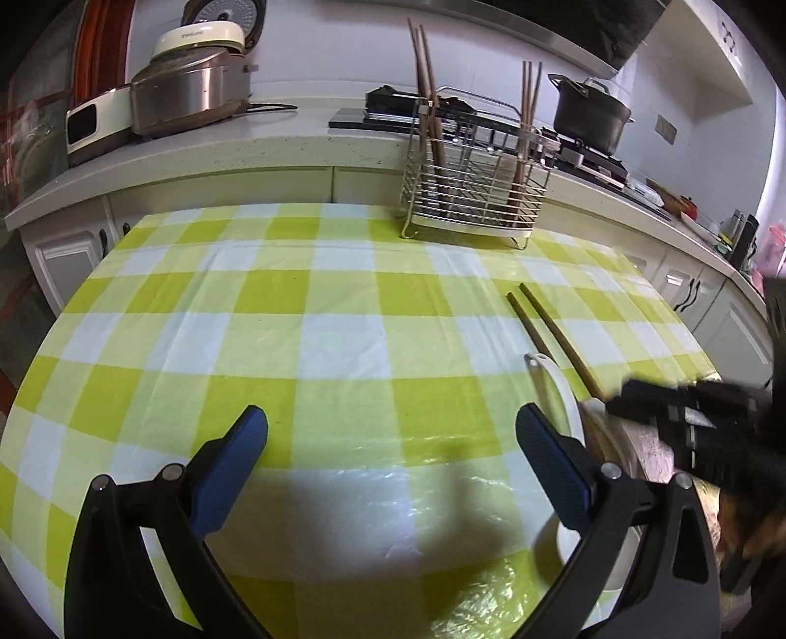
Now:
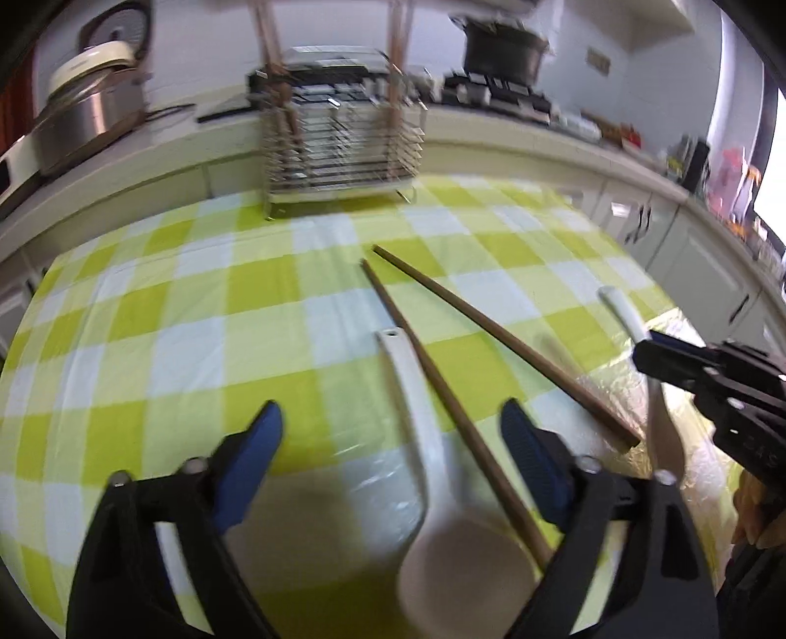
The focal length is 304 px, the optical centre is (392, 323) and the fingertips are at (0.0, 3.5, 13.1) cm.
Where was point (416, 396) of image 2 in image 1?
[571, 412]
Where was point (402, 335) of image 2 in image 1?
[550, 360]
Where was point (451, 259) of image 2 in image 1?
[561, 306]
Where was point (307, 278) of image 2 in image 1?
[454, 299]
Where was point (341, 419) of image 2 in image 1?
[501, 420]
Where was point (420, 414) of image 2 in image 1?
[574, 427]
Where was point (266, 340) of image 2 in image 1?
[428, 345]
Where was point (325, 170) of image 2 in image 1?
[459, 205]
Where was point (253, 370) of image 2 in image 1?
[419, 369]
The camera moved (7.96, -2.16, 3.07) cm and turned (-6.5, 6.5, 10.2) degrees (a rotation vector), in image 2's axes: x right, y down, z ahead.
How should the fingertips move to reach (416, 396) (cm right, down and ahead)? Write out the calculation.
Same point in image 1: (571, 412)
Lens distortion: too large to triangulate
Depth by eye: about 14.0 cm
Right of the camera = (x - centre x) * depth / focal length = (416 - 392) * 14.0 / 304 = 1.1 cm
Down from the camera = (y - centre y) * depth / focal length = (396 - 323) * 14.0 / 304 = 3.4 cm
Offset = (right, down, depth) - fingertips = (1.1, 3.4, 14.0) - (0.0, 3.5, 13.1) = (1.1, -0.1, 0.9) cm
Would closing now pinch that exact spot? maybe
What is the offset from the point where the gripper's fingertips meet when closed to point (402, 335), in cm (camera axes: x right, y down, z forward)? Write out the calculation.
Same point in image 1: (550, 360)
Lens distortion: too large to triangulate
Depth by eye: about 17.6 cm
Right of the camera = (x - centre x) * depth / focal length = (402 - 392) * 17.6 / 304 = 0.6 cm
Down from the camera = (y - centre y) * depth / focal length = (335 - 323) * 17.6 / 304 = 0.7 cm
Offset = (right, down, depth) - fingertips = (0.6, 0.7, 17.6) - (0.0, 3.5, 13.1) = (0.6, -2.8, 4.5) cm
Would closing now pinch that exact spot? no
